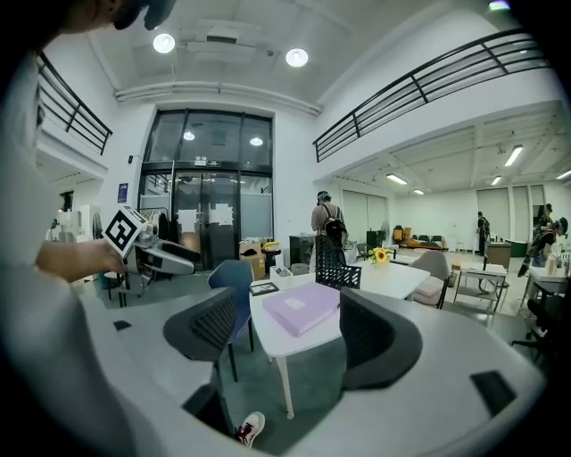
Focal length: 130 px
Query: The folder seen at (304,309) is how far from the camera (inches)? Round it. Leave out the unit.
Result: 18
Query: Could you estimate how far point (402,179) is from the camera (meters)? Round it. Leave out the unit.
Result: 2.98
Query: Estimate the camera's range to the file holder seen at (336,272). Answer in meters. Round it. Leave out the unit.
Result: 0.69
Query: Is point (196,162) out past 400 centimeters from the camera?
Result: no
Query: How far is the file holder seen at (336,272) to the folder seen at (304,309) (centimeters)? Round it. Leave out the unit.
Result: 30
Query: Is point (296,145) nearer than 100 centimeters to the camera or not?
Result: no
